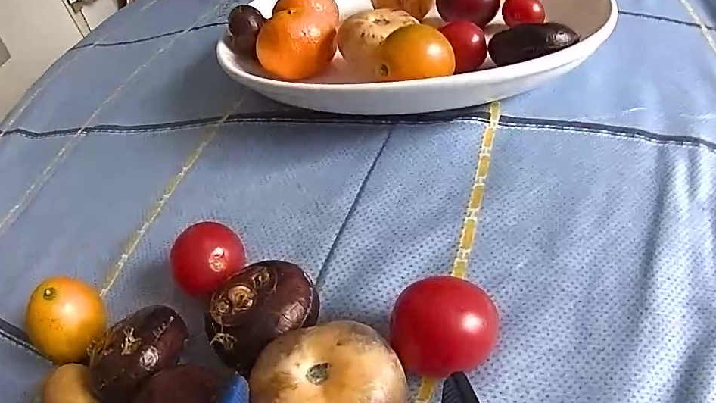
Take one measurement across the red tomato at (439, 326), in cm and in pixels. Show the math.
Physical size ≈ 3.2 cm
Opposite edges: (390, 326), (498, 326)
Apparent size = 498 − 390 = 108 px
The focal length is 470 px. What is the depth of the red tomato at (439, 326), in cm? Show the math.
Depth = focal length × physical size ÷ apparent size = 470 × 3.2 ÷ 108 = 13.9 cm
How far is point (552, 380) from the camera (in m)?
0.133
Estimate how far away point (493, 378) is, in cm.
13.8
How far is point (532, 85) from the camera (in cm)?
19.7
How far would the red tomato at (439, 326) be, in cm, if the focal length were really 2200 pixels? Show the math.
Depth = focal length × physical size ÷ apparent size = 2200 × 3.2 ÷ 108 = 65.2 cm
